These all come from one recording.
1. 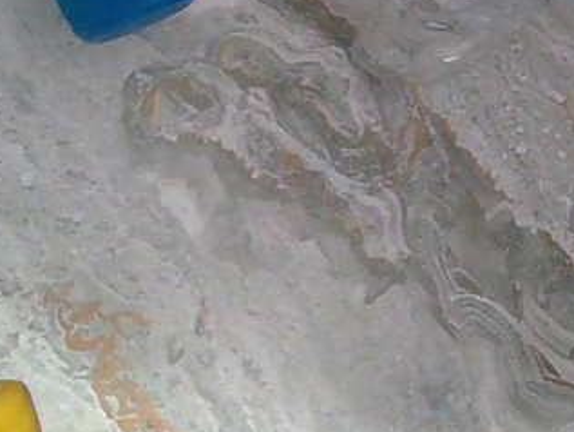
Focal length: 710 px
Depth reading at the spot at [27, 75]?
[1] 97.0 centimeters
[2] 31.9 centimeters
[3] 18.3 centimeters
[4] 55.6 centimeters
3

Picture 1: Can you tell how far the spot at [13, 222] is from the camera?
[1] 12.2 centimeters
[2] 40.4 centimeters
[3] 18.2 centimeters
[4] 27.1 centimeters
3

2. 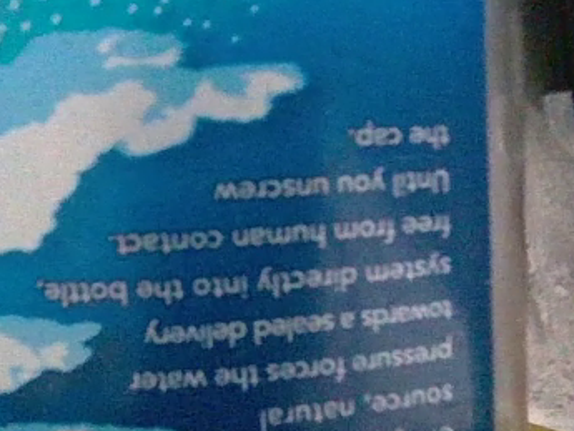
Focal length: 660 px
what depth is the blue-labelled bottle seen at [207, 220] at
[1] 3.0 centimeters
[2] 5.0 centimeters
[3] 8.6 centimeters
2

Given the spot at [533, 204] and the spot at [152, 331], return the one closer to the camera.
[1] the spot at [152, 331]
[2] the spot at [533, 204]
1

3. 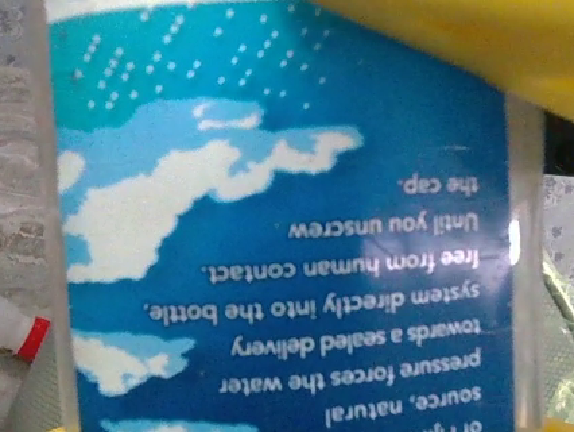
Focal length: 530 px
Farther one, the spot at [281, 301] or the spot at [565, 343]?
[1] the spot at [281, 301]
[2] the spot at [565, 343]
2

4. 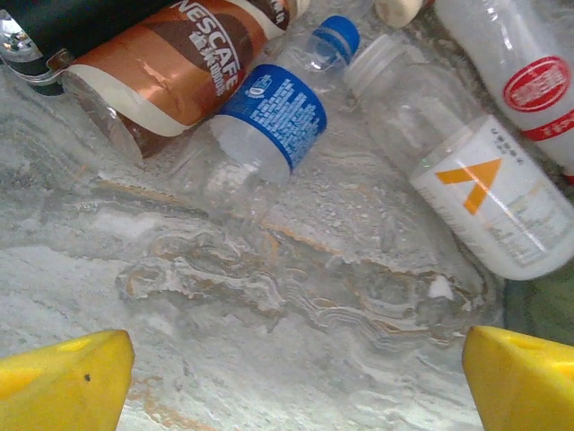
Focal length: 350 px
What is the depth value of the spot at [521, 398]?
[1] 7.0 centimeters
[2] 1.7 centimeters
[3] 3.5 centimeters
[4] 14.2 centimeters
1

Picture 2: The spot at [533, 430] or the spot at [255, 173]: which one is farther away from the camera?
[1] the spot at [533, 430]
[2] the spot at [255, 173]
1

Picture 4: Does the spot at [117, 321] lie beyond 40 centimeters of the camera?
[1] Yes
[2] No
2

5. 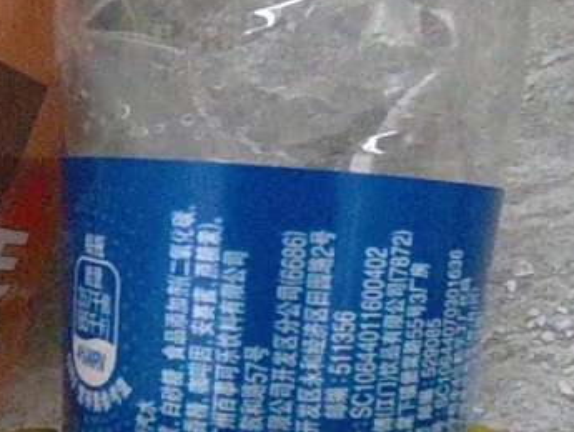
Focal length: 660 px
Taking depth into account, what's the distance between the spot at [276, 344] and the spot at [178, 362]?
1.0 centimeters.

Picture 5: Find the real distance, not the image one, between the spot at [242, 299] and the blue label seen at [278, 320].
0.4 centimeters.

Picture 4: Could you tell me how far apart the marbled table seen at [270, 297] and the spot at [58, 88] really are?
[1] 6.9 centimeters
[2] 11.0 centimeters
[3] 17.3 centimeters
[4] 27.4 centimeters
3

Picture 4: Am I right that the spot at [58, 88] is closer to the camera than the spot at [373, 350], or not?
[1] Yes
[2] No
1

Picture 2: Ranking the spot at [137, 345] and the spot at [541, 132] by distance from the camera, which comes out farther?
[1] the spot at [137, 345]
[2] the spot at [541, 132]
2

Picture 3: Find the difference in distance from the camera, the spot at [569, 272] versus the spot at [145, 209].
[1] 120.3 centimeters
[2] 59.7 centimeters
2

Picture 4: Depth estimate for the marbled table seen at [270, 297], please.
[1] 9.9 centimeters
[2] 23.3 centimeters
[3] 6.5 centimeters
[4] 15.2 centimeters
2

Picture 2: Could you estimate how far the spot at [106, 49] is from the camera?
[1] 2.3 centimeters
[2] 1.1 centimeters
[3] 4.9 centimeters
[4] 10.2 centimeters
3

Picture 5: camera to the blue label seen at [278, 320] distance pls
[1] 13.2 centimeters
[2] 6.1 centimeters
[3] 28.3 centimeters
2

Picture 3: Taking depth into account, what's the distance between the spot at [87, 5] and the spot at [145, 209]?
1.9 centimeters.

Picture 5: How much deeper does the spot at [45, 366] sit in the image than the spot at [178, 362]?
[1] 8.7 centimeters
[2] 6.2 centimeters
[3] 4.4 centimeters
2

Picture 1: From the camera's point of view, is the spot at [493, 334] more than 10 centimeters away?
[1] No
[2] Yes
2

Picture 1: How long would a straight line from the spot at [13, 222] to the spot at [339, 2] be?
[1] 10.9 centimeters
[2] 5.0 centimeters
1

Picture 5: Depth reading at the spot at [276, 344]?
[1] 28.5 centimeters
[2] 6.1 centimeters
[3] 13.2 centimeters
2

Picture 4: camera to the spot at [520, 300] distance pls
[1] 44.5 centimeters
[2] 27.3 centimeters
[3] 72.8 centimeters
2

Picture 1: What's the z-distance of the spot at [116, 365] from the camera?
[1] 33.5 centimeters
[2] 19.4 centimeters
2

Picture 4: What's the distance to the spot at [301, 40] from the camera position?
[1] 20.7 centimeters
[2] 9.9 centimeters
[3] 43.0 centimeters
1

